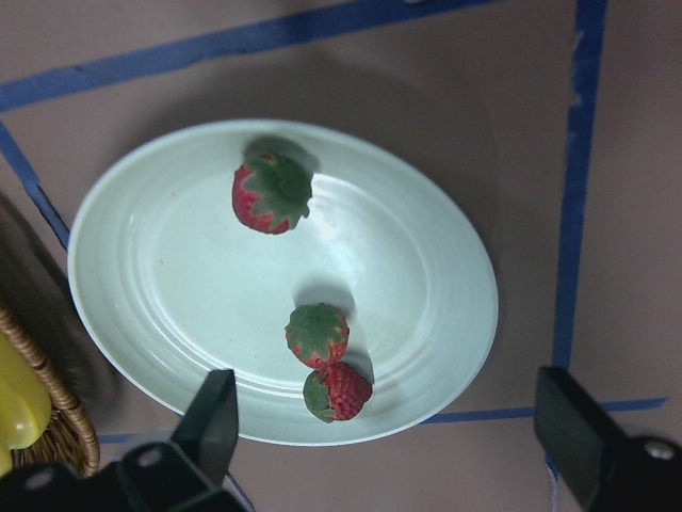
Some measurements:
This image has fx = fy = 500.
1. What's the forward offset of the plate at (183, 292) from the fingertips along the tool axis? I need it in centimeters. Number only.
9.3
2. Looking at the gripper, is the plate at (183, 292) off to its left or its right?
left
